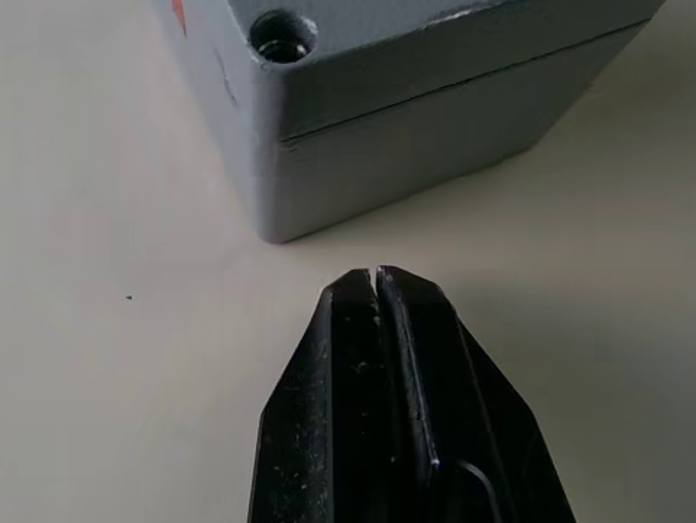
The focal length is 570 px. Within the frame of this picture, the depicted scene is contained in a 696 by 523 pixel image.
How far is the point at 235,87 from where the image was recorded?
8.6 centimetres

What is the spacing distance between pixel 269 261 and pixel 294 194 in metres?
0.023

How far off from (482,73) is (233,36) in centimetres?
4.2

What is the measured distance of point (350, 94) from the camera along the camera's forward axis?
0.270ft

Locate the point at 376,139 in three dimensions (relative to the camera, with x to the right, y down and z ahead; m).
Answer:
(0.005, -0.021, 0.098)

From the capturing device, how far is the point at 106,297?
114 millimetres

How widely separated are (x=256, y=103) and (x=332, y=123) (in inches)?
0.53

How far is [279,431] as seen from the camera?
0.204 feet

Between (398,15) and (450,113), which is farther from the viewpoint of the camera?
(450,113)

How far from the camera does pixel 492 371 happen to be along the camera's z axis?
0.069 m

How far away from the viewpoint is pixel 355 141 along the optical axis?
95mm

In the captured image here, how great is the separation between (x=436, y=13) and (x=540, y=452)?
56 mm

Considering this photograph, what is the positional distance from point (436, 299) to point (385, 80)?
0.033 metres

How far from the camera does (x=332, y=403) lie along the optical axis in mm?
64

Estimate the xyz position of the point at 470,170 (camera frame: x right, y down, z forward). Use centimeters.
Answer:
(2.8, -2.1, 13.0)

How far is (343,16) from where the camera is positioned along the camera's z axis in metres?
0.074

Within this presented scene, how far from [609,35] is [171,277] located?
0.312ft

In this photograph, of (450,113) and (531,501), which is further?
(450,113)

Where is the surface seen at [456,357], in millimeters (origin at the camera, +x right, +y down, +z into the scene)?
(13, 11, 69)

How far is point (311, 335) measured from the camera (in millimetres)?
75
